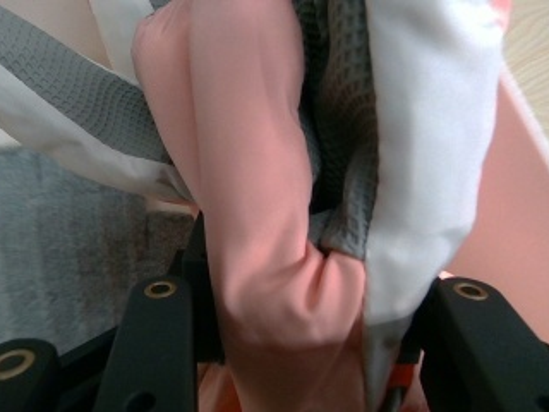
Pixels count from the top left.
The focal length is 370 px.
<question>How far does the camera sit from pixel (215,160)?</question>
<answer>Approx. 6.4cm</answer>
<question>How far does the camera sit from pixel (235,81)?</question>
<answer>Approx. 6.0cm</answer>
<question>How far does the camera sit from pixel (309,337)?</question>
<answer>Approx. 6.7cm</answer>
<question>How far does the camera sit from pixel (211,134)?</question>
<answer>Approx. 6.3cm</answer>
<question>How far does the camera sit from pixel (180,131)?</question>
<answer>Approx. 7.1cm</answer>
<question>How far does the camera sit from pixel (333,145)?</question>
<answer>Approx. 7.5cm</answer>
